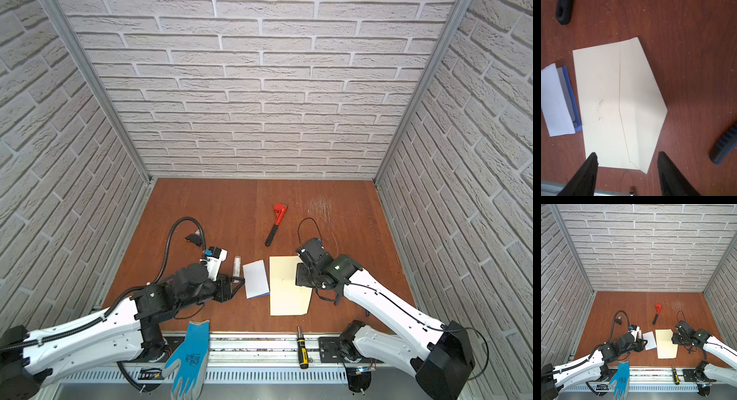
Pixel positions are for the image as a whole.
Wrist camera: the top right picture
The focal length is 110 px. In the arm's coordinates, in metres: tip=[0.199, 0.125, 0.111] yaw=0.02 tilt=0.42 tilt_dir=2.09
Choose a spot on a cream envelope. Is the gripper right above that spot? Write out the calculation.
Cream envelope: pixel (618, 105)
Going straight down, the gripper lands at: (638, 119)
Error right in the picture ≈ -0.038 m
Error up in the picture ≈ 0.023 m
Picture right, in the arm's axes = (cos(yaw), sin(yaw)) = (cos(0.02), sin(0.02)) = (1.000, 0.020)
Picture up, in the arm's axes = (-sin(yaw), cos(yaw)) = (-0.020, 1.000)
Move = error right × picture right + error up × picture up = -0.038 × (1.000, 0.020) + 0.023 × (-0.020, 1.000) = (-0.038, 0.022) m
Goal = tip + move = (0.199, 0.125) + (-0.038, 0.022) = (0.161, 0.147) m
Distance to move = √((-0.038)² + 0.022²) = 0.044 m
Lined up (within 0.02 m)? 0.044 ≥ 0.02, so no
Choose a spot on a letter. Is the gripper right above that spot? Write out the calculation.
Letter: pixel (553, 101)
Going straight down, the gripper lands at: (638, 119)
Error right in the picture ≈ -0.170 m
Error up in the picture ≈ 0.025 m
Picture right, in the arm's axes = (cos(yaw), sin(yaw)) = (cos(0.02), sin(0.02)) = (1.000, 0.020)
Picture up, in the arm's axes = (-sin(yaw), cos(yaw)) = (-0.020, 1.000)
Move = error right × picture right + error up × picture up = -0.170 × (1.000, 0.020) + 0.025 × (-0.020, 1.000) = (-0.171, 0.022) m
Goal = tip + move = (0.199, 0.125) + (-0.171, 0.022) = (0.028, 0.147) m
Distance to move = √((-0.171)² + 0.022²) = 0.172 m
Lined up (within 0.02 m)? 0.172 ≥ 0.02, so no
